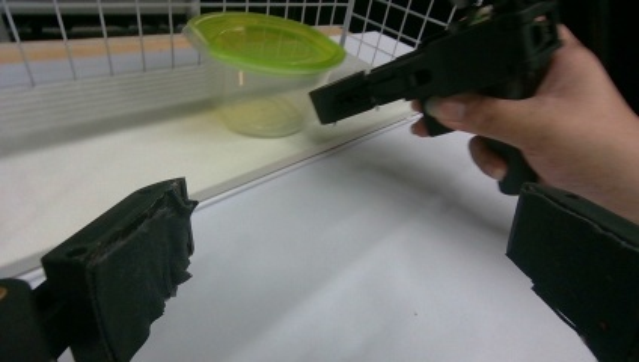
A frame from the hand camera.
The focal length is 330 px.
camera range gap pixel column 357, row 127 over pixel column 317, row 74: 0.066m
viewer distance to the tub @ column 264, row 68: 0.206m
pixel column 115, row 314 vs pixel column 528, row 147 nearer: pixel column 115, row 314
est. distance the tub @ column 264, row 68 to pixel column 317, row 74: 0.038m
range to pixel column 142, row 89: 0.262m
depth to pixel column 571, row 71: 0.172m
